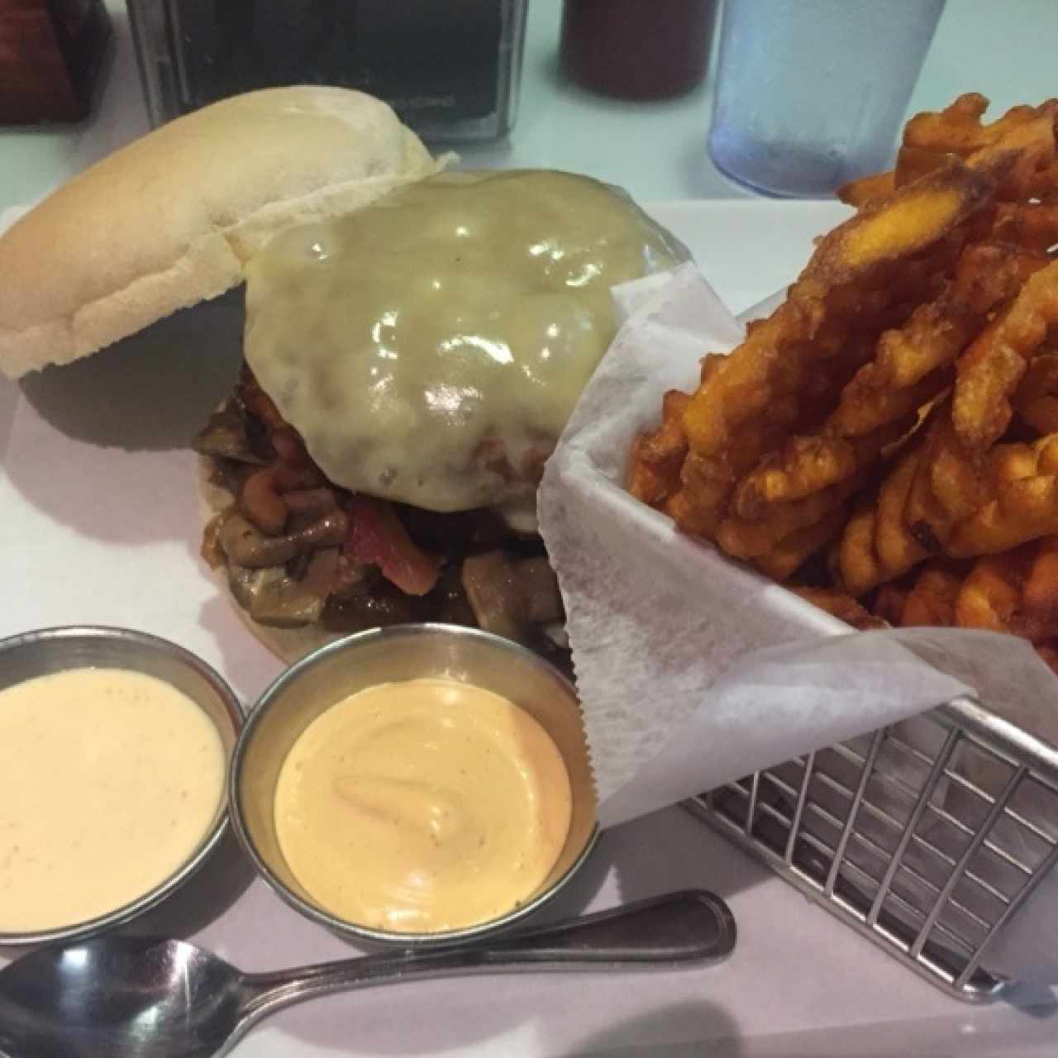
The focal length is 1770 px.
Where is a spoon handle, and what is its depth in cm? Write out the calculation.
Location: (528, 949)
Edges: (249, 992), (731, 919)
Size in pixels = √((731 − 249)² + (992 − 919)²) = 487 px
Actual size ≈ 9.0 cm
Distance = focal length × actual size / size in pixels = 1770 × 9.0 / 487 = 32.7 cm
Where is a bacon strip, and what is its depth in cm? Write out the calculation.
Location: (388, 546)
Edges: (350, 503), (430, 589)
Size in pixels = √((430 − 350)² + (589 − 503)²) = 117 px
Actual size ≈ 2.5 cm
Distance = focal length × actual size / size in pixels = 1770 × 2.5 / 117 = 37.8 cm
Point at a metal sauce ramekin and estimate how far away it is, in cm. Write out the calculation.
Location: (384, 669)
Edges: (231, 777), (581, 720)
Size in pixels = √((581 − 231)² + (777 − 720)²) = 355 px
Actual size ≈ 7.0 cm
Distance = focal length × actual size / size in pixels = 1770 × 7.0 / 355 = 34.9 cm
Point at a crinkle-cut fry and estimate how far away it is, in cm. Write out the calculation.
Location: (823, 323)
Edges: (683, 501), (963, 167)
Size in pixels = √((963 − 683)² + (501 − 167)²) = 436 px
Actual size ≈ 7.0 cm
Distance = focal length × actual size / size in pixels = 1770 × 7.0 / 436 = 28.4 cm
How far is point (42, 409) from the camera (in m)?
0.450
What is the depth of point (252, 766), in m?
0.338
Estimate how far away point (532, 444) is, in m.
0.358
